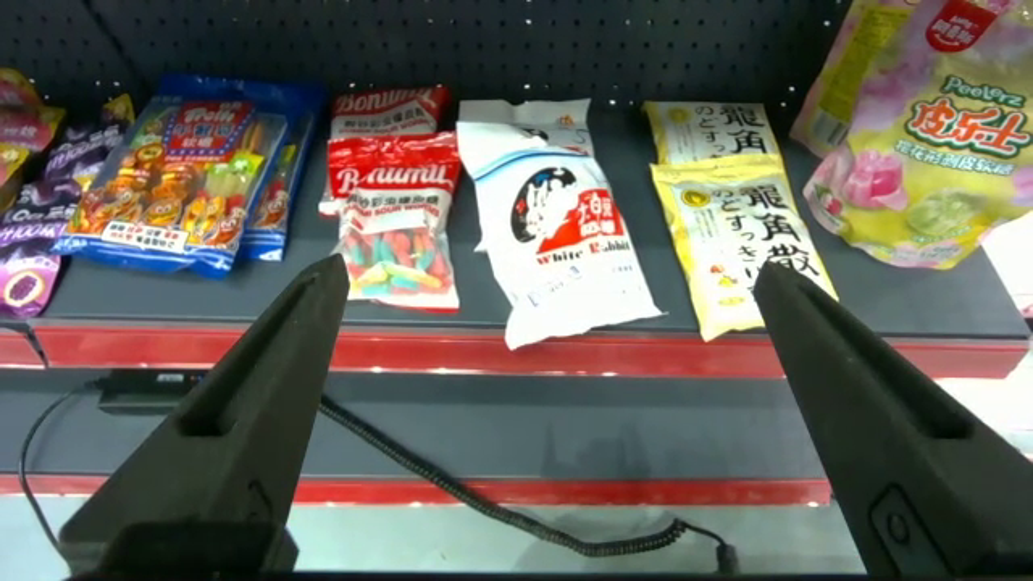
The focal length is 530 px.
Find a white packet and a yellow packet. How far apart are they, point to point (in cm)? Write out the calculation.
White packet: pixel (557, 242), depth ~ 44.5 cm
Yellow packet: pixel (736, 226), depth ~ 47.7 cm
Gap in the image plane ~ 16.5 cm
Depth gap = 47.7 - 44.5 = 3.2 cm
Straight-line distance = sqrt(gap in the image plane**2 + depth gap**2) = sqrt(16.5**2 + 3.2**2) = 16.8 cm
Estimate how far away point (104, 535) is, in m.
0.06
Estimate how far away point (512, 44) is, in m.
0.53
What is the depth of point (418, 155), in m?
0.50
